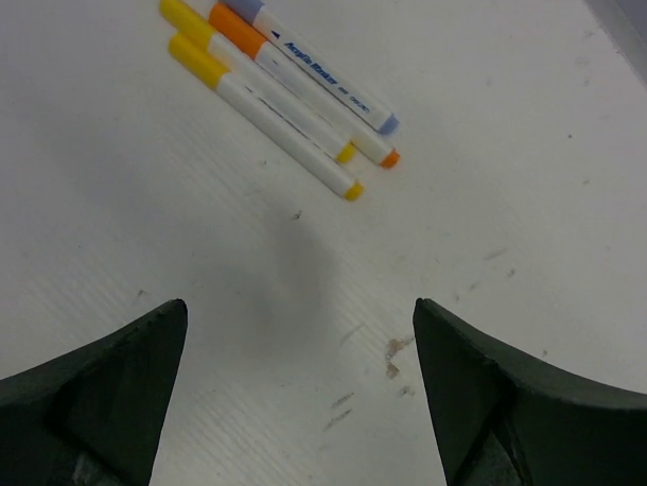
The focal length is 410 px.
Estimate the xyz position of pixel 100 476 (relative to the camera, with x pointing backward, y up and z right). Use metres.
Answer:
(-0.089, -0.050, -0.048)

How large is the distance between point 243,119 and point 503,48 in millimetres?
160

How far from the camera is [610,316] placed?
0.844ft

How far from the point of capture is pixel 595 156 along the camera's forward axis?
0.254m

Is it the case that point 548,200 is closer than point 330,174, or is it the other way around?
point 330,174

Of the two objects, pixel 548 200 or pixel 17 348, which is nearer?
pixel 17 348

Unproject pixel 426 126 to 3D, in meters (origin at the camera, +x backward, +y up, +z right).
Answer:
(-0.236, 0.067, 0.059)

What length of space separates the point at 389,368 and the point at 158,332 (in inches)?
5.87

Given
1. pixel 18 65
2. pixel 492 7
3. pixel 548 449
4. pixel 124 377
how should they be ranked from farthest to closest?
pixel 492 7 > pixel 18 65 > pixel 124 377 > pixel 548 449

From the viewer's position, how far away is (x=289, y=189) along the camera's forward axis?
223 millimetres

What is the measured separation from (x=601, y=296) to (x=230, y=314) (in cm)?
22.8

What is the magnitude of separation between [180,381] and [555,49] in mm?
291

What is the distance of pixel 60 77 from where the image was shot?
0.671 feet

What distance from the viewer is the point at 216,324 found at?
0.218 metres

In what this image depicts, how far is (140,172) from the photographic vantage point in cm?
21.1

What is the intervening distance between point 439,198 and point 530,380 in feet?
0.554

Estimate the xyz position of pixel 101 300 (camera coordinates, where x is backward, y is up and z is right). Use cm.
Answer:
(-20.9, -2.9, -11.2)

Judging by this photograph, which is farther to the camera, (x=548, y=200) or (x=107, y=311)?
(x=548, y=200)

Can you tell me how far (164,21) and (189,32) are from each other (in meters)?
0.016

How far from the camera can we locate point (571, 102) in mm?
251

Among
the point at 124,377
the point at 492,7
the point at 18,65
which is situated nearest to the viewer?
the point at 124,377

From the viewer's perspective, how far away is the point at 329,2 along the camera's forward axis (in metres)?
0.226

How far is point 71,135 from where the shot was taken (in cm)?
20.6
